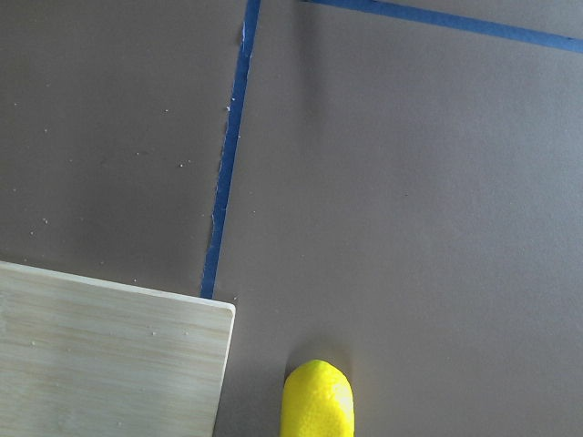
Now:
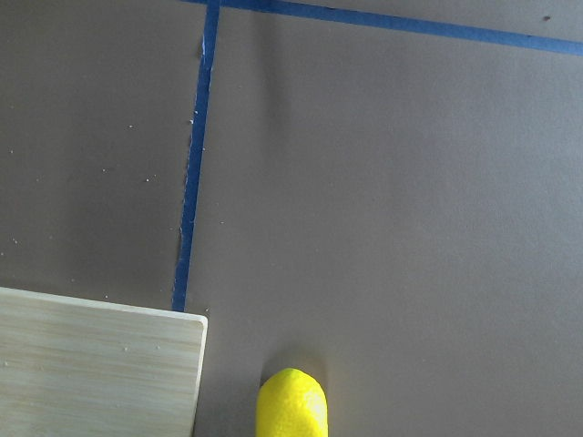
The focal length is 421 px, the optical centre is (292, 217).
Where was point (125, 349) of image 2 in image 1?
[153, 333]
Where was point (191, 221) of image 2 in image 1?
[223, 209]
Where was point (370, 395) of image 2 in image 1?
[393, 390]
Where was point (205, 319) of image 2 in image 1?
[233, 307]
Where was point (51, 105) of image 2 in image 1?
[87, 85]
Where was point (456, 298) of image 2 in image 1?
[484, 297]
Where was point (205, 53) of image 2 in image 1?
[245, 39]
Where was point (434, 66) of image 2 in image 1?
[473, 63]
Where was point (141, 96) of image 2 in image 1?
[179, 80]
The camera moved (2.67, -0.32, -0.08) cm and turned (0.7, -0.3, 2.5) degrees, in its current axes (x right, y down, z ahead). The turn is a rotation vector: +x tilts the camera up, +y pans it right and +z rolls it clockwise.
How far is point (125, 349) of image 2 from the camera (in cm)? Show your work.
Match in image 1: (153, 333)
Lens distortion: small
With the camera's turn undone = (153, 333) rotated by (-0.7, 0.3, -2.5) degrees = (160, 344)
Shift in x = 160 − 125 = 35 px
Pixels from centre = 160 − 292 = -132 px
Depth = (focal length × move right − pixels from centre × move ahead) ÷ shift = (421 × 2.67 − (-132) × (-0.08)) ÷ 35 = (1124.07 − 10.56) ÷ 35 = 1113.51 ÷ 35 = 31.8 cm
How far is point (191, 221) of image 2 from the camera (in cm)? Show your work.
Match in image 1: (223, 209)
Lens distortion: small
With the camera's turn undone = (223, 209) rotated by (-0.7, 0.3, -2.5) degrees = (225, 217)
Shift in x = 225 − 191 = 34 px
Pixels from centre = 225 − 292 = -67 px
Depth = (focal length × move right − pixels from centre × move ahead) ÷ shift = (421 × 2.67 − (-67) × (-0.08)) ÷ 34 = (1124.07 − 5.36) ÷ 34 = 1118.71 ÷ 34 = 32.9 cm
